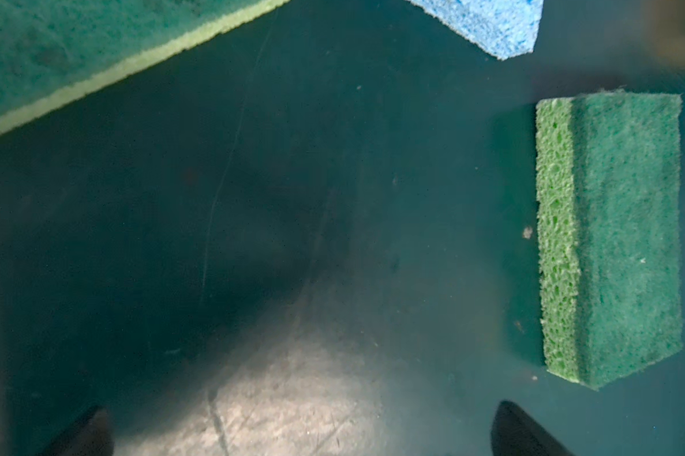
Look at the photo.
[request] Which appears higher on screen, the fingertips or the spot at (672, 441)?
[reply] The fingertips.
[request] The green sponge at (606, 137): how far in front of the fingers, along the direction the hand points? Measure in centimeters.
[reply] About 8.3 cm.
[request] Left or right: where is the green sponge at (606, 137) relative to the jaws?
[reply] Right.
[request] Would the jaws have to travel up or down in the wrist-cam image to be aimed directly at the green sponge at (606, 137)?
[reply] Up.
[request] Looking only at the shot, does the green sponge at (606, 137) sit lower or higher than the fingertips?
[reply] Higher.
